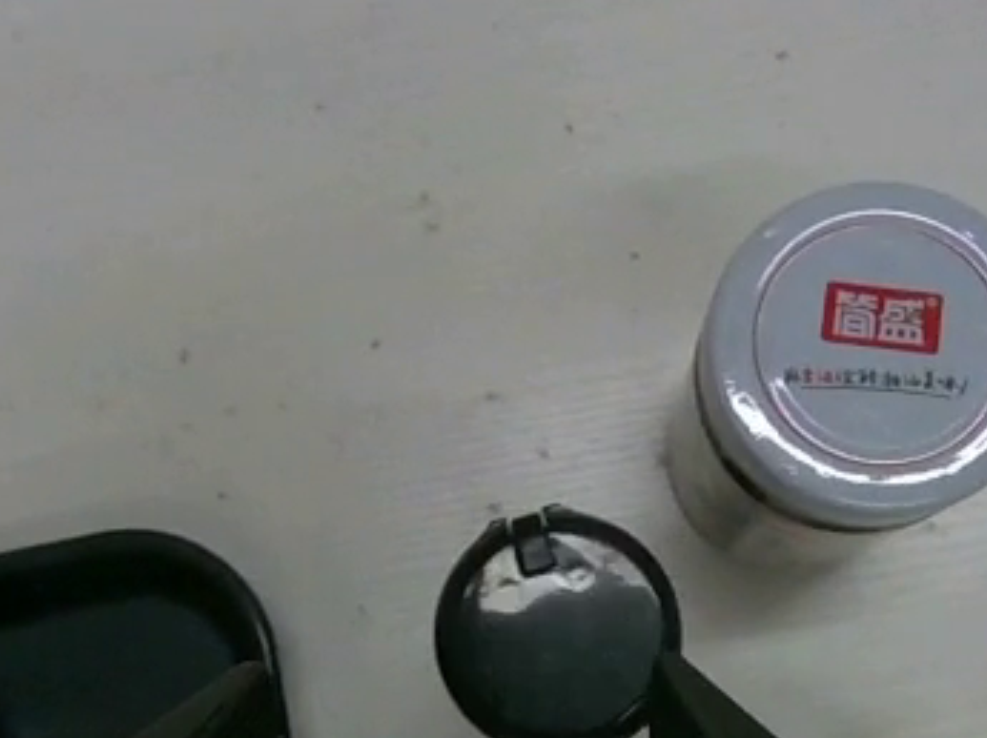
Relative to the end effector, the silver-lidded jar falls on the right.
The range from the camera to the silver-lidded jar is 8 in.
